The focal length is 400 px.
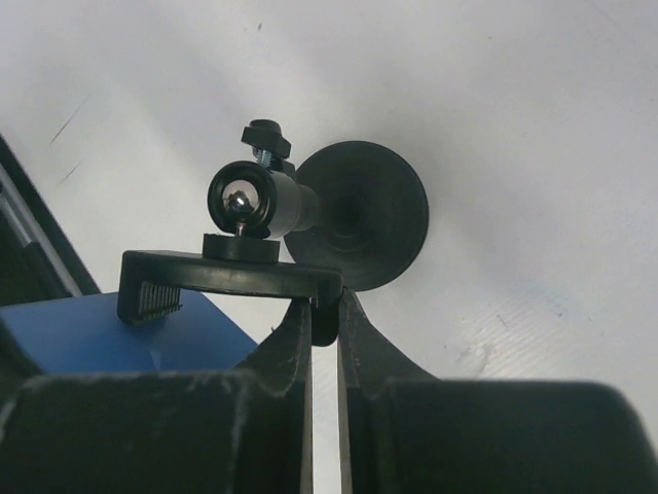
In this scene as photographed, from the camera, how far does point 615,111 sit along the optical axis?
260mm

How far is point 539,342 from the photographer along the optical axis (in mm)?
274

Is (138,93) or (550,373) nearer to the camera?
(550,373)

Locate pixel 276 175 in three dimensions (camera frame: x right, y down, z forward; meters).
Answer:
(-0.020, -0.028, 0.146)

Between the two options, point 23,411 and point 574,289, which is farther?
point 574,289

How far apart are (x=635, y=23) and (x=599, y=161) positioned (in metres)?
0.09

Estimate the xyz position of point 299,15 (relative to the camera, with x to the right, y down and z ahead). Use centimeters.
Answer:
(-2.5, -19.1, 32.2)

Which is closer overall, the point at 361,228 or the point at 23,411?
the point at 23,411

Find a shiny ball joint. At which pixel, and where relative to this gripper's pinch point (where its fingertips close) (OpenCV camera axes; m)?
[250, 198], offset (-0.026, -0.036, -0.010)

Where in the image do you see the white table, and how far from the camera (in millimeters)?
(514,125), 277 millimeters

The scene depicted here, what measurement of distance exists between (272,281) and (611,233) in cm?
24.5

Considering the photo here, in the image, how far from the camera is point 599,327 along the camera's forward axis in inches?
10.37

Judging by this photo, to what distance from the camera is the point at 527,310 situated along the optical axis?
0.904 ft

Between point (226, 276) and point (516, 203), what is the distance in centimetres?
22.6

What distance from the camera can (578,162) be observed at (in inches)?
10.48

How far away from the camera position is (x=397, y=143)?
11.82 inches

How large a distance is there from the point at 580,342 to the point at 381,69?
0.786 ft

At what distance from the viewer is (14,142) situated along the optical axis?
1.349 ft

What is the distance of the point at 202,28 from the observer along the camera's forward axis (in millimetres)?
347
